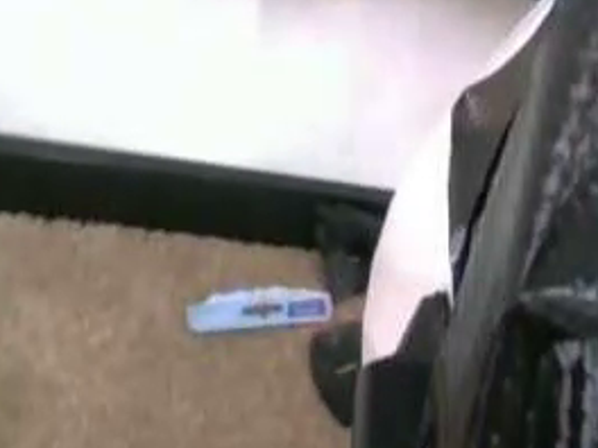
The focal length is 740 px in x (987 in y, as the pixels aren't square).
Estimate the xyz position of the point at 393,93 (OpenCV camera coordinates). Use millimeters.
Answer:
(66, -66, 514)

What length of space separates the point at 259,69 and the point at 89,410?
0.653 feet

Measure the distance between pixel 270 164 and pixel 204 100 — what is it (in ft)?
0.206

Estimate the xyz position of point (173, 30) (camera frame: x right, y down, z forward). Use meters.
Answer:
(-0.074, -0.087, 0.475)

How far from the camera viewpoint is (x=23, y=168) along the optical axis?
1.721 ft

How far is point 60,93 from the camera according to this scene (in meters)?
0.497

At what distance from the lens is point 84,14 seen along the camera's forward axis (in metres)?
0.464

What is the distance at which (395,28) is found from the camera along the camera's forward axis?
48.2 centimetres

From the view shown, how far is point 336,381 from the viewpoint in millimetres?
533

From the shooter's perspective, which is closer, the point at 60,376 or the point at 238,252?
the point at 60,376

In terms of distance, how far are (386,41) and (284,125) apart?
8.5cm

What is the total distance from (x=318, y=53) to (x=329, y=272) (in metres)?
0.140

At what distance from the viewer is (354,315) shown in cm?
56.5

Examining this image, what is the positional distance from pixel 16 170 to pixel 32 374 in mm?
106

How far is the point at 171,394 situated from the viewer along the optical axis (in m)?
0.505

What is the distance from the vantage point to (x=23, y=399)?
48.3cm

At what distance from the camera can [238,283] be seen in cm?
56.4

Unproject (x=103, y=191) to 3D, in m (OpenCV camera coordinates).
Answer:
(-0.135, -0.015, 0.542)

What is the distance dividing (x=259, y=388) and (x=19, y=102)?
0.207 metres

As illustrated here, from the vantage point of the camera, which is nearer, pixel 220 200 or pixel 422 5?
pixel 422 5
